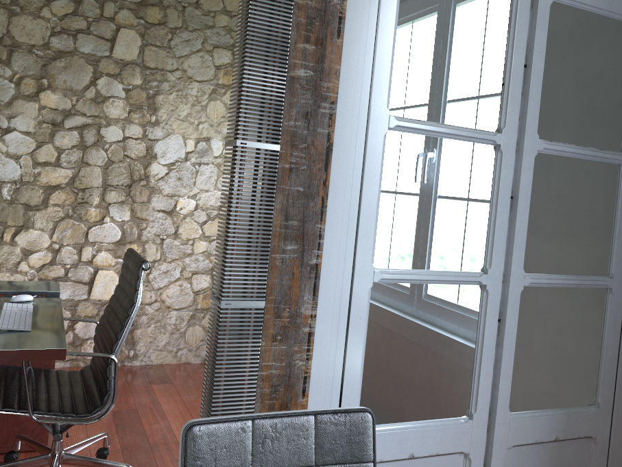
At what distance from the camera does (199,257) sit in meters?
4.53

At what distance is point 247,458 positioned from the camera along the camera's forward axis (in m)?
1.25

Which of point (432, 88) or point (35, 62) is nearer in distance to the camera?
point (432, 88)

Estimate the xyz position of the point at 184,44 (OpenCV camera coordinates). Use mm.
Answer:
(-903, -1350, 4297)

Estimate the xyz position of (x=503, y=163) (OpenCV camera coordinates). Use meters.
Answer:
(0.59, -0.21, 1.84)

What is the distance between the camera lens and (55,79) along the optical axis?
400 centimetres

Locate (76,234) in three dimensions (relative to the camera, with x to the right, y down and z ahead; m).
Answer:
(-1.59, 0.00, 4.16)

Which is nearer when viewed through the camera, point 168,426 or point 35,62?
point 168,426

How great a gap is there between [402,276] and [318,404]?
1.38 ft

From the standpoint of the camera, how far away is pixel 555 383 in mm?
2039

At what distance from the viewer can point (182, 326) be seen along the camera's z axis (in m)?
4.53

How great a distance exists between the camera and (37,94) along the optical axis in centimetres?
396

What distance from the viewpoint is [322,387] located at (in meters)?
1.67

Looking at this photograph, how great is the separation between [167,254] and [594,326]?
122 inches

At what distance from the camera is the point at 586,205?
6.61 ft

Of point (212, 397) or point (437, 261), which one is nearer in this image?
point (212, 397)

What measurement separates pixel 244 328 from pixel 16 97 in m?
3.14

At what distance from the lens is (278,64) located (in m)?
1.50

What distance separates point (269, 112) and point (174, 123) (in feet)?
9.78

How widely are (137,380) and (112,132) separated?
1681mm

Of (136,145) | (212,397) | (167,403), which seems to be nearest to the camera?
(212,397)

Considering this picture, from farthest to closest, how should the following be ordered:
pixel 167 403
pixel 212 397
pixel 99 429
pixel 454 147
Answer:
pixel 167 403
pixel 99 429
pixel 454 147
pixel 212 397

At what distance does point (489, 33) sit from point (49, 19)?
10.6ft
